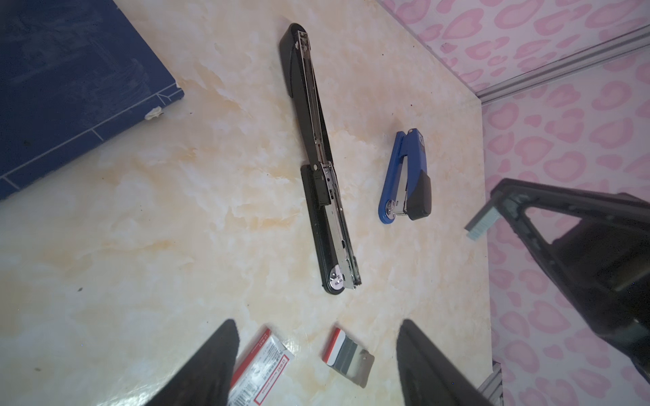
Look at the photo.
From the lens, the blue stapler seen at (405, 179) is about 36.4 centimetres away.
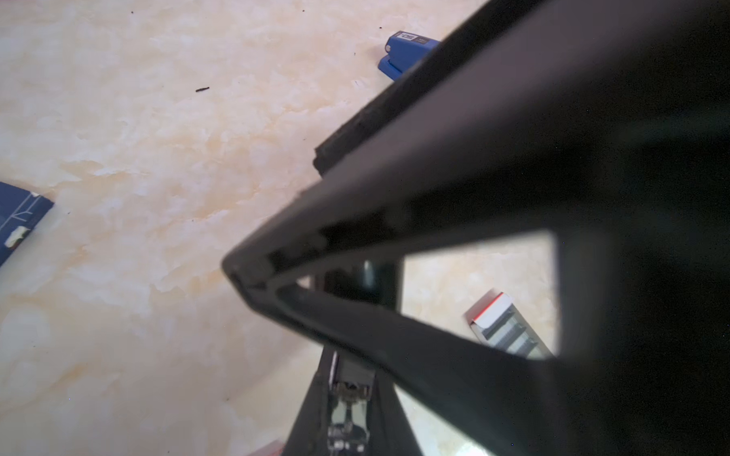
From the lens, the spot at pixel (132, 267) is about 18.2 centimetres away.
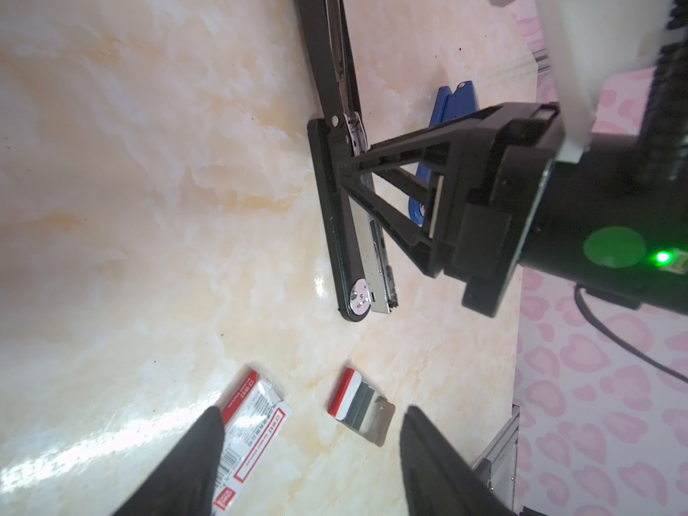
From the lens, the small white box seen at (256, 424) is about 17.2 centimetres away.
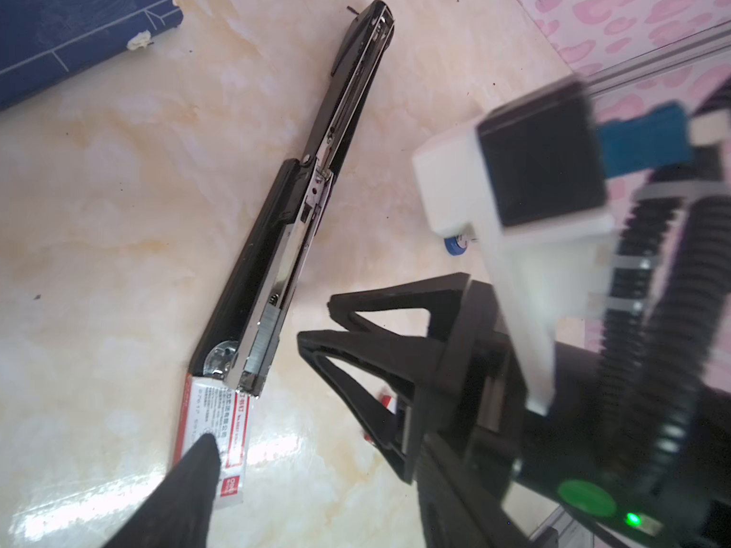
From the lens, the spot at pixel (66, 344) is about 13.0 centimetres away.
